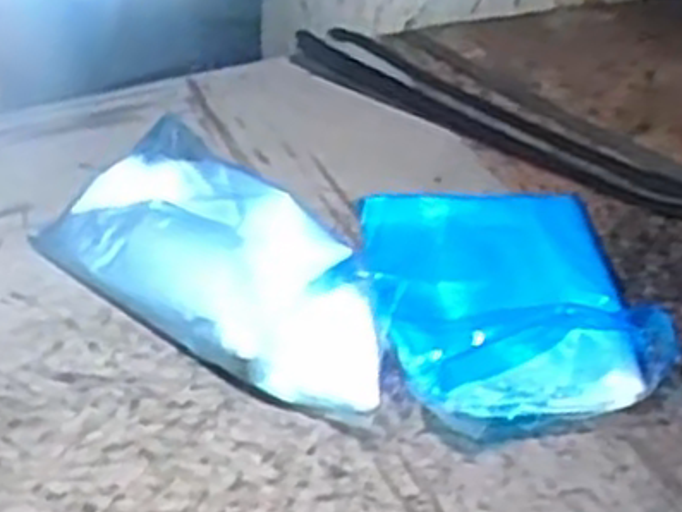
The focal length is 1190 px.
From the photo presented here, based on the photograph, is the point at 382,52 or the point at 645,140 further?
the point at 382,52

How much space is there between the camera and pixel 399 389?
1.013 metres

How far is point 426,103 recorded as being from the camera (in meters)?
1.439

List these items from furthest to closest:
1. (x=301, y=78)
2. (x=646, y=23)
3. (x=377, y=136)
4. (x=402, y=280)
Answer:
(x=646, y=23) > (x=301, y=78) > (x=377, y=136) > (x=402, y=280)

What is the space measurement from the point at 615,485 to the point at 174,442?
0.358 metres

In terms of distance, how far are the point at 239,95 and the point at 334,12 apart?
0.339 meters

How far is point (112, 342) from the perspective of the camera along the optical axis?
3.559ft

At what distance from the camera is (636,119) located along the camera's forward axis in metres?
1.409

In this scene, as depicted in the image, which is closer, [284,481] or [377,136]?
[284,481]

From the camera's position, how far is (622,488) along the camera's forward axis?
36.51 inches

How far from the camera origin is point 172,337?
3.542 feet

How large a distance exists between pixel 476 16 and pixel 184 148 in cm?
60.1

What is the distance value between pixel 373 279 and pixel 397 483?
7.49 inches

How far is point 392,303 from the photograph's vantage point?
3.481 feet

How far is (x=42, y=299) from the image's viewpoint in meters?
1.128

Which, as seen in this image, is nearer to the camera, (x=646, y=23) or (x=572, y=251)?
(x=572, y=251)

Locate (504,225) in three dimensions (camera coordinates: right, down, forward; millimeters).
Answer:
(164, -30, 1195)

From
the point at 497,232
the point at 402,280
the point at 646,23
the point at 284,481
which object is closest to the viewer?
the point at 284,481

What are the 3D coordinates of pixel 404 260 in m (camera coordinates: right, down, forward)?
(0.061, 0.004, 1.139)

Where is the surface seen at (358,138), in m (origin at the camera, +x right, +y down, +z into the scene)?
(0.019, -0.130, 1.330)

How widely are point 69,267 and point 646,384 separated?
0.546 meters

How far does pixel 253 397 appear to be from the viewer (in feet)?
3.330

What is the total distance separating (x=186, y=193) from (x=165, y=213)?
3.10 inches
